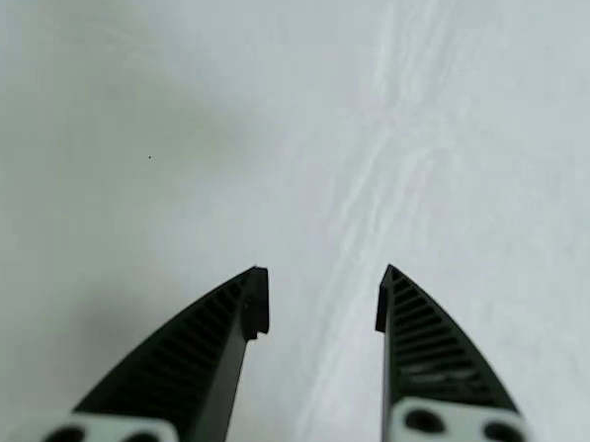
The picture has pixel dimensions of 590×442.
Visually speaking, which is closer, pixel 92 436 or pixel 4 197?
pixel 92 436

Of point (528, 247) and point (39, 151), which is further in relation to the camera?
point (39, 151)

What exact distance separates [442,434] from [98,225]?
20.7 cm

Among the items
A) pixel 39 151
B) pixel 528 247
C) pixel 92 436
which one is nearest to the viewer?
pixel 92 436

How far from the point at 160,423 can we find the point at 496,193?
0.602 feet

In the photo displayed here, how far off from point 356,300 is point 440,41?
0.422 ft

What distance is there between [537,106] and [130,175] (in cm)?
19.9

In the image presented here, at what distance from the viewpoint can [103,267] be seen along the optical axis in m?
0.233

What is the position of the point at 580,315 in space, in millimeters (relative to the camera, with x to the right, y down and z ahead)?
(130, 43, 205)

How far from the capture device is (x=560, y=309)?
0.206 m

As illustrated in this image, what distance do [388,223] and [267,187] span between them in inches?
2.44

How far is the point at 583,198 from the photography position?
0.204m

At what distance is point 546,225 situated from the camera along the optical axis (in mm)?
207

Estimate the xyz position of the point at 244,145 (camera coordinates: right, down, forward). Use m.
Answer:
(-0.025, -0.038, 0.223)

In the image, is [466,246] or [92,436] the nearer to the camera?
[92,436]

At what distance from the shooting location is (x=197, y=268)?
0.744 ft

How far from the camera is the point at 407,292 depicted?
4.50 inches

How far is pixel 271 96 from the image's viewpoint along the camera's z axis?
22.1 centimetres

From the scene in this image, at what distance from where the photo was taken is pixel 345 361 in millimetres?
218

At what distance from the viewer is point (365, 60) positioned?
0.705 ft

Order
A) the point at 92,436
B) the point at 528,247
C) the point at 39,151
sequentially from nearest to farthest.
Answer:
the point at 92,436 → the point at 528,247 → the point at 39,151

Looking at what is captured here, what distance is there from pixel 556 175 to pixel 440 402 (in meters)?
0.166

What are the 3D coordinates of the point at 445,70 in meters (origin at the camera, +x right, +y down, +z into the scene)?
(0.070, -0.070, 0.210)
